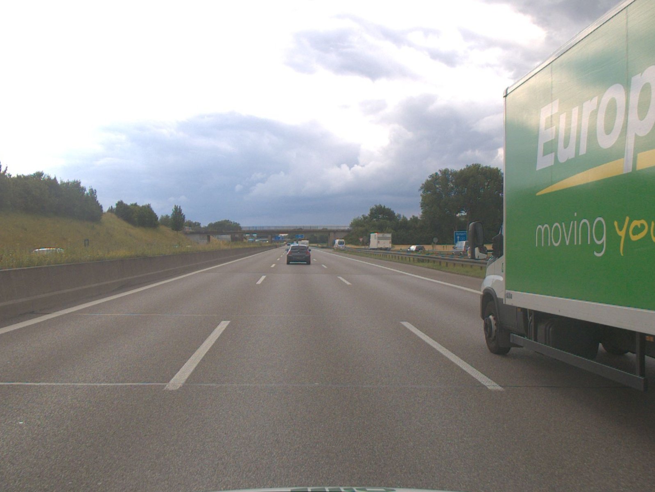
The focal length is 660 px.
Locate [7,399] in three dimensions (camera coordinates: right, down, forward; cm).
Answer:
(-313, 143, 639)

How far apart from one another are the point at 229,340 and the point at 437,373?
374cm

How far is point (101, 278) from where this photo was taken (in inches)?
761

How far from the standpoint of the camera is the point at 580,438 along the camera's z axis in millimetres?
5353

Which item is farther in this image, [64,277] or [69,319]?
[64,277]

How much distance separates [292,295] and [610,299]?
45.7 ft

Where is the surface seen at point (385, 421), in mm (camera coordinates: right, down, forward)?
(498, 1449, 5766)

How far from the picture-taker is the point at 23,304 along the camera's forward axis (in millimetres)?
13458

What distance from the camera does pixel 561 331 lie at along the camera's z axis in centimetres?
738

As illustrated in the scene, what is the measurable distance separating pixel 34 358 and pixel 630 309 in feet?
23.2

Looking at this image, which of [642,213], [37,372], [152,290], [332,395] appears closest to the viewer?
[642,213]

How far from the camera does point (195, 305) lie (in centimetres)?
1594

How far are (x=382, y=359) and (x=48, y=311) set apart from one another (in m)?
8.69

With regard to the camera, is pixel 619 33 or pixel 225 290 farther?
pixel 225 290

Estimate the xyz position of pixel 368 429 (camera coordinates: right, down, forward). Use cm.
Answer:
(34, 144, 549)

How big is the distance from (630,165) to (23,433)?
5.21 metres

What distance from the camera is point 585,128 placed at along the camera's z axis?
19.9 ft

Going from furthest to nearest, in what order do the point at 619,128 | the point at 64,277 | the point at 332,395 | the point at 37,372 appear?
the point at 64,277 > the point at 37,372 > the point at 332,395 > the point at 619,128

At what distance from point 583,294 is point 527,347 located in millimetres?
2340

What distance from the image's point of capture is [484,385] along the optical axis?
285 inches

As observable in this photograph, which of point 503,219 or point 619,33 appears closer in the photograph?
point 619,33

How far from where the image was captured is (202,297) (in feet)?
59.4

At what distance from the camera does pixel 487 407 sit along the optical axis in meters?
6.26
